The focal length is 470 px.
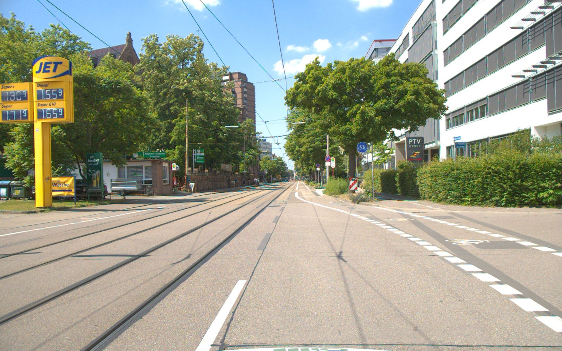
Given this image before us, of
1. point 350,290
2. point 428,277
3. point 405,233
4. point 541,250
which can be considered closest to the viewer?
point 350,290

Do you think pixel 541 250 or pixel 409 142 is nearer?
pixel 541 250

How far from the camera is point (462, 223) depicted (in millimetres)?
14237

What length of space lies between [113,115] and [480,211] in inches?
1149

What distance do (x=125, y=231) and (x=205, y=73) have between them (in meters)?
58.1

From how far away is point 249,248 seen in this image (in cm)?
1044

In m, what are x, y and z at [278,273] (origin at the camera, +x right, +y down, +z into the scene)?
(-0.11, 1.53, 7.48)

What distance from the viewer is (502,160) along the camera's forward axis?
1915 centimetres

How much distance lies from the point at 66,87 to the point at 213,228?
50.5ft

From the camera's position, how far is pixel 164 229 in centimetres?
1520

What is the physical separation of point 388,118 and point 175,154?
132 feet

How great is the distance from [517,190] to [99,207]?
2393 cm

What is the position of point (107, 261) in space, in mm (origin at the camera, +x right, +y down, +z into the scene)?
(-3392, 1608, 9016)

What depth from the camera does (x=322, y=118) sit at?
29878mm

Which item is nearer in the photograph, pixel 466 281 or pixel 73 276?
pixel 466 281

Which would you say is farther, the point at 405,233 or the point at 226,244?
the point at 405,233

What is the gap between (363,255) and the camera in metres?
8.95

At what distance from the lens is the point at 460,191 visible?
2100cm

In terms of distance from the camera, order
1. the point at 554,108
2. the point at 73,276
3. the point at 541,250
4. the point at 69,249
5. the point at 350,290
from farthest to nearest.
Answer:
the point at 554,108 > the point at 69,249 > the point at 541,250 > the point at 73,276 > the point at 350,290

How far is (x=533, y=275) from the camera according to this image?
22.8ft

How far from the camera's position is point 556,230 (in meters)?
11.8

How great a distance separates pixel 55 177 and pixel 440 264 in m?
26.8

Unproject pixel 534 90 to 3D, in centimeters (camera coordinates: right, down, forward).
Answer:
(1582, -499, 3009)
